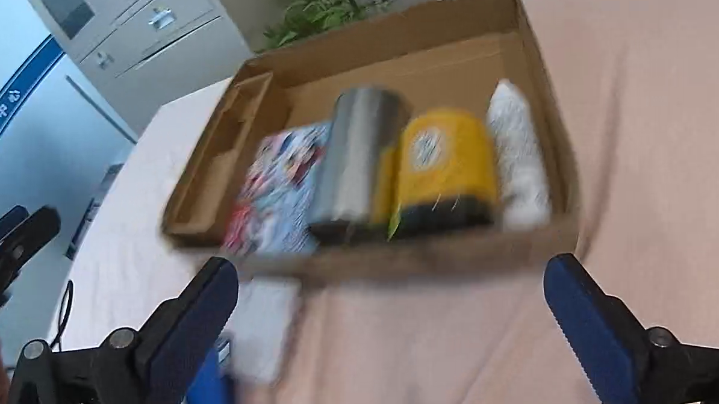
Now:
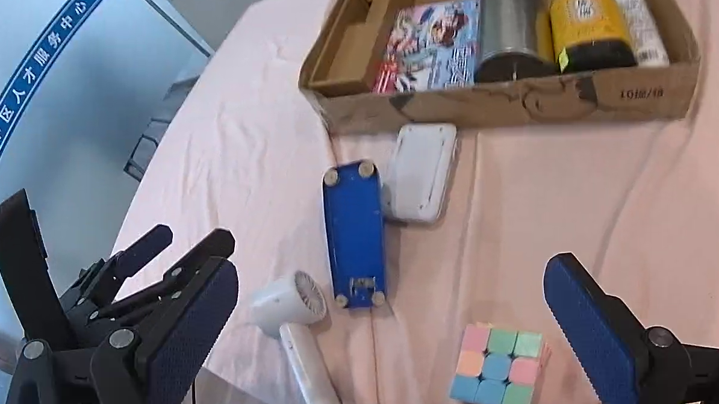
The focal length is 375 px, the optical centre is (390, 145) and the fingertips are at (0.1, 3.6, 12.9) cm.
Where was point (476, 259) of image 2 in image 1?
out of view
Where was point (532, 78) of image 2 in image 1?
[363, 245]
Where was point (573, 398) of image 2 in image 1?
out of view
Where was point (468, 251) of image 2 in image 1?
out of view
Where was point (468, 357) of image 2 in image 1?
out of view
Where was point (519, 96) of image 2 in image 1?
[356, 258]
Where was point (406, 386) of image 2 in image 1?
out of view
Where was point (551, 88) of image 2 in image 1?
[386, 254]
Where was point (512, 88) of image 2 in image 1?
[344, 252]
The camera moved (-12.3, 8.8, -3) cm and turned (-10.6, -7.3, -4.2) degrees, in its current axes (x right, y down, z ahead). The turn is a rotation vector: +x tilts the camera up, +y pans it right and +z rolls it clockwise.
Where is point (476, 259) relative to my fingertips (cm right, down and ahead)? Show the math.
In image 1: out of view, so can't triangulate
Estimated depth ≈ 33.4 cm
Right of the camera ≈ 8.0 cm
Down from the camera ≈ 10.7 cm
From the fingertips = (right, down, depth) - fingertips = (8.0, 10.7, 33.4) - (0.1, 3.6, 12.9) = (7.9, 7.1, 20.5) cm
Is that point where the fingertips would close? no
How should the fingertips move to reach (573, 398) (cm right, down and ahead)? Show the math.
In image 1: out of view, so can't triangulate
Estimated depth ≈ 23.0 cm
Right of the camera ≈ 15.2 cm
Down from the camera ≈ 20.9 cm
From the fingertips = (right, down, depth) - fingertips = (15.2, 20.9, 23.0) - (0.1, 3.6, 12.9) = (15.1, 17.3, 10.1) cm
Is that point where the fingertips would close? no
